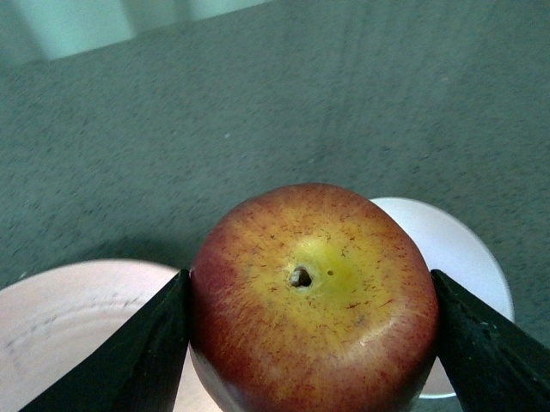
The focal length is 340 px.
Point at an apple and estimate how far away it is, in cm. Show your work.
Location: (315, 309)
Edges: (192, 297), (436, 297)
Apparent span = 436 - 192 = 244 px
Real span ~ 6.3 cm
Distance = focal length * real span / apparent span = 340 * 6.3 / 244 = 8.8 cm
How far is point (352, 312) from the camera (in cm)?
7.9
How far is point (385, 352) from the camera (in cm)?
7.6
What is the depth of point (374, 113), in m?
0.351
